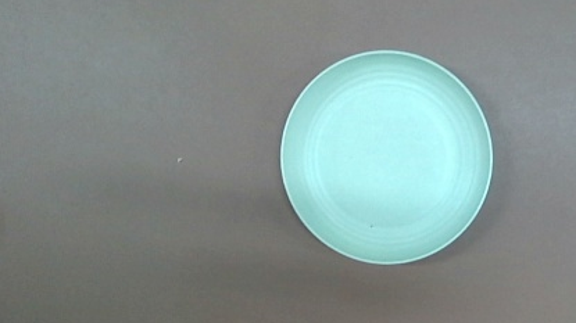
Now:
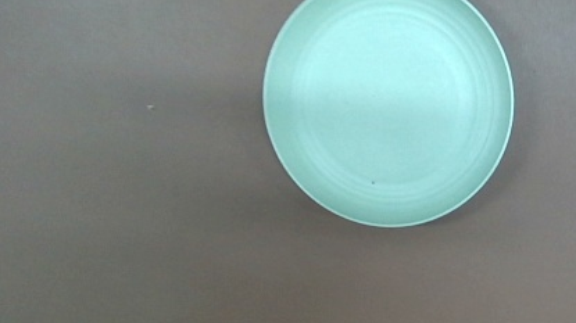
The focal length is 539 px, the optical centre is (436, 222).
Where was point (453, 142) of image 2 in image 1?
[441, 191]
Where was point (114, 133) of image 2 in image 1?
[145, 182]
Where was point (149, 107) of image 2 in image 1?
[178, 160]
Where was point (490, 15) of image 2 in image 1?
[472, 87]
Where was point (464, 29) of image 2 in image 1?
[450, 98]
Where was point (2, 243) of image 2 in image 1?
[30, 281]
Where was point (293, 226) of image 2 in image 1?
[299, 265]
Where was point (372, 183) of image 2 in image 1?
[371, 226]
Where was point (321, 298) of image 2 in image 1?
out of view
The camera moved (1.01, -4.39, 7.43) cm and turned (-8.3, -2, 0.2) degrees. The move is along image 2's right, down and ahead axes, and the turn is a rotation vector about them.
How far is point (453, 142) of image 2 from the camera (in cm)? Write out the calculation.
Match in image 1: (441, 191)
Lens distortion: small
Without the rotation = (441, 191) rotated by (8.3, 2, -0.2) degrees = (460, 111)
Parallax in y = 111 - 142 = -31 px
Pixels from centre = 111 - 222 = -111 px
Depth = (focal length * move down - pixels from centre * move ahead) / parallax = (539 * (-4.39) - (-111) * 7.43) / (-31) = (-2366.21 - (-824.73)) / (-31) = -1541.48 / (-31) = 49.7 cm
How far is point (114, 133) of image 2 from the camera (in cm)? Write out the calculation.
Match in image 1: (145, 182)
Lens distortion: small
Without the rotation = (145, 182) rotated by (8.3, 2, -0.2) degrees = (163, 105)
Parallax in x = 163 - 114 = 49 px
Pixels from centre = 163 - 436 = -273 px
Depth = (focal length * move right - pixels from centre * move ahead) / parallax = (539 * 1.01 - (-273) * 7.43) / 49 = (544.39 - (-2028.39)) / 49 = 2572.78 / 49 = 52.5 cm
